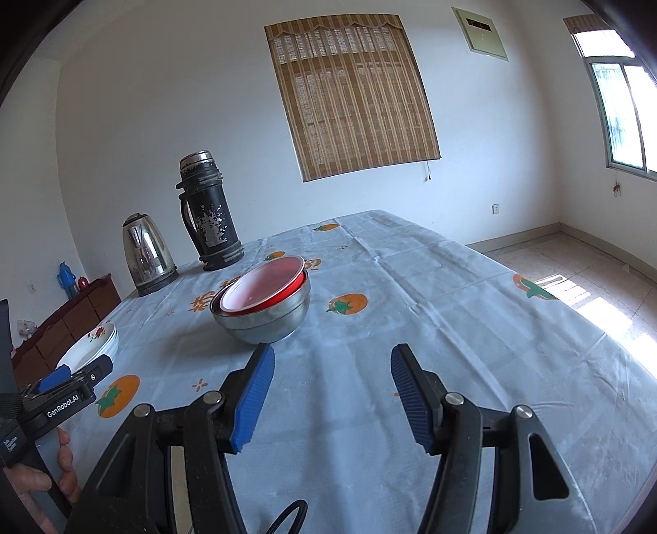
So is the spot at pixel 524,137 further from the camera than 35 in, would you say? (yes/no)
Yes
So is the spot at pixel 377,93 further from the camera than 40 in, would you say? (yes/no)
Yes
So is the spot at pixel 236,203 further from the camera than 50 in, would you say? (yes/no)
Yes
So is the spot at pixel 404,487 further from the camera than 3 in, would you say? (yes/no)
Yes
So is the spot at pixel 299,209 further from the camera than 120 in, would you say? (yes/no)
No
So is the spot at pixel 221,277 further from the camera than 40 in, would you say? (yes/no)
No
